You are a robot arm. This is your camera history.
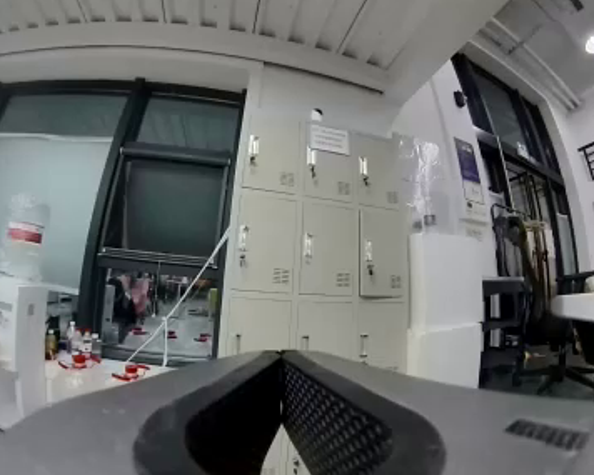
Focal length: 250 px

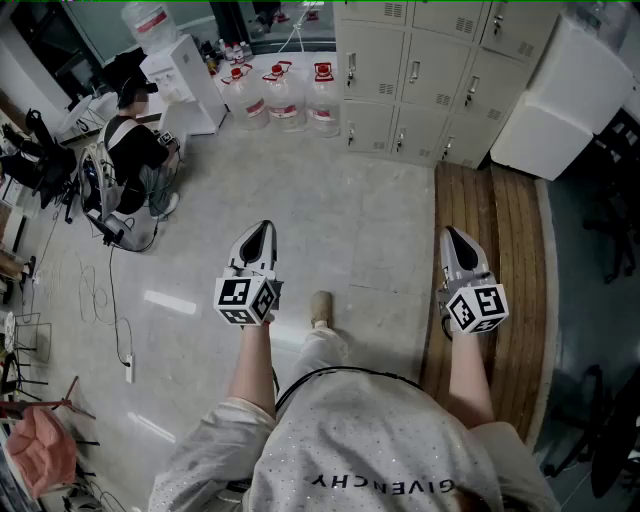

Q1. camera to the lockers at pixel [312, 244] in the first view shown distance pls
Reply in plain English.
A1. The distance between the lens and the lockers at pixel [312, 244] in the first view shown is 115 cm.

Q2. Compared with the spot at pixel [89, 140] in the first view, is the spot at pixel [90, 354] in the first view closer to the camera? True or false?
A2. True.

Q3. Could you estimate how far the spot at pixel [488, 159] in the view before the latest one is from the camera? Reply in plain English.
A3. Relative to the camera, the spot at pixel [488, 159] in the view before the latest one sits at a depth of 291 cm.

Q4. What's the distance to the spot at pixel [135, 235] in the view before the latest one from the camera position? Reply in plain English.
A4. The range from the camera to the spot at pixel [135, 235] in the view before the latest one is 165 cm.

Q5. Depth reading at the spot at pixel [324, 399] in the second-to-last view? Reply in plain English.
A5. The distance between the camera and the spot at pixel [324, 399] in the second-to-last view comes out to 8 cm.

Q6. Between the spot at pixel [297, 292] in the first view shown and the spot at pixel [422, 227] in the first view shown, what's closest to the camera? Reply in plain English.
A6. Of the spot at pixel [297, 292] in the first view shown and the spot at pixel [422, 227] in the first view shown, the lower depth value goes to the spot at pixel [297, 292] in the first view shown.

